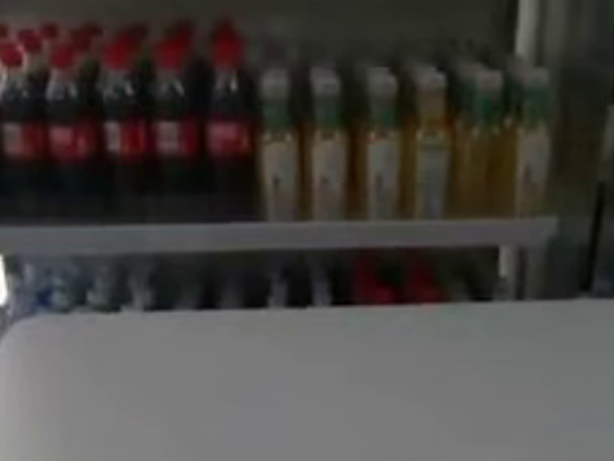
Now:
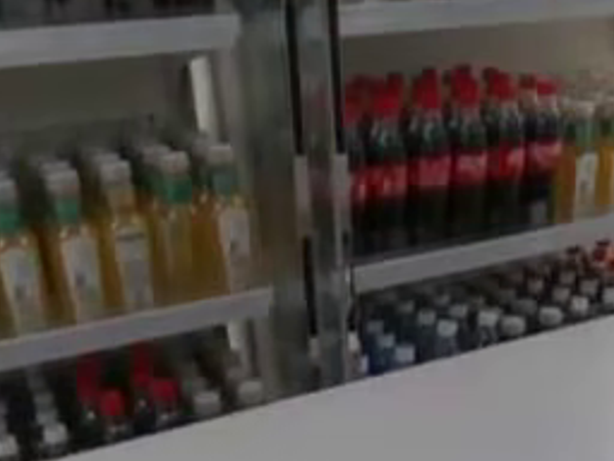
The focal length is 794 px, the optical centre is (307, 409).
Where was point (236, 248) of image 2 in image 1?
[530, 174]
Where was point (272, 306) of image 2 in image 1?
[551, 237]
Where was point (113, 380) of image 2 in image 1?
[387, 281]
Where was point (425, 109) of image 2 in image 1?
out of view
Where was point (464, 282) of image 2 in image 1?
out of view
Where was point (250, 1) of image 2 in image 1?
out of view
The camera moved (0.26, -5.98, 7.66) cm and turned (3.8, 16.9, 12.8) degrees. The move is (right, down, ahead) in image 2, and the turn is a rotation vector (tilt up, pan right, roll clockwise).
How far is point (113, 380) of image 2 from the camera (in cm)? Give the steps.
Match in image 1: (387, 281)
Lens distortion: small
With the camera's turn undone = (387, 281) rotated by (-3.8, -16.9, -12.8) degrees = (128, 344)
Disparity in y = 344 − 380 = -36 px
Pixels from centre = 344 − 409 = -65 px
Depth = (focal length × move down − pixels from centre × move ahead) ÷ disparity = (794 × (-5.98) − (-65) × 7.66) ÷ (-36) = (-4748.12 − (-497.9)) ÷ (-36) = -4250.22 ÷ (-36) = 118.1 cm
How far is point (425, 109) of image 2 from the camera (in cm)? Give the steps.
Match in image 1: out of view, so can't triangulate
Estimated depth ≈ 117.8 cm
